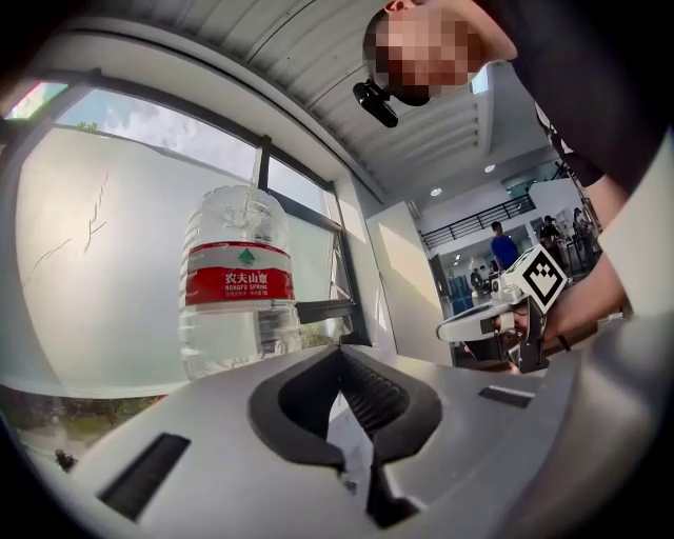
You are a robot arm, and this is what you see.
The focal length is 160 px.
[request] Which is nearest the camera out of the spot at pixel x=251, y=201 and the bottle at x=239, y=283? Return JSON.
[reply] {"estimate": "bottle at x=239, y=283"}
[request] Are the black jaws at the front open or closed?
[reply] The jaws look closed at their tips, with a gap between their curved sides.
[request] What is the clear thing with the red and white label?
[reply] A large plastic water bottle
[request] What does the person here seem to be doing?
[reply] Operating a hand-held gripper
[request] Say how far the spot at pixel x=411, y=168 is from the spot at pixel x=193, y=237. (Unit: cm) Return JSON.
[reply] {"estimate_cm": 273.5}
